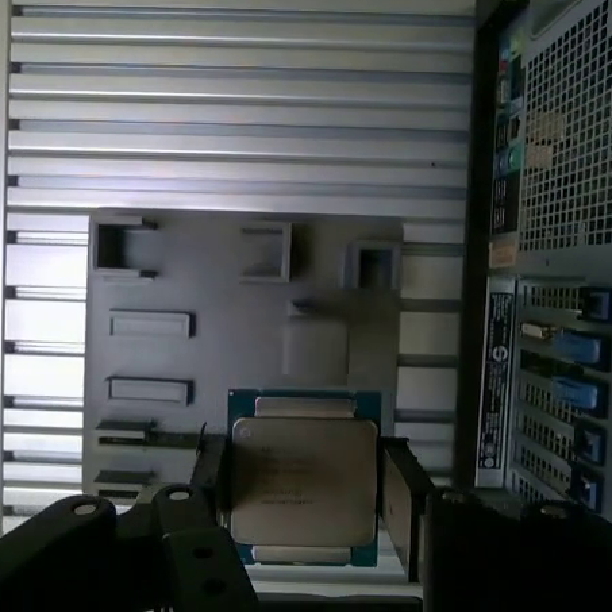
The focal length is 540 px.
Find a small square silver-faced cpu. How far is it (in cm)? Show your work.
Location: (304, 476)
Edges: (303, 547), (305, 419)
Size in pixels = √((305 - 303)² + (547 - 419)²) = 128 px
True size ≈ 3.8 cm
Depth = focal length × true size / size in pixels = 540 × 3.8 / 128 = 16.0 cm
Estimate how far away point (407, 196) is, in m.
0.373
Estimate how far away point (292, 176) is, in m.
0.374
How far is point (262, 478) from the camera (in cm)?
15.6
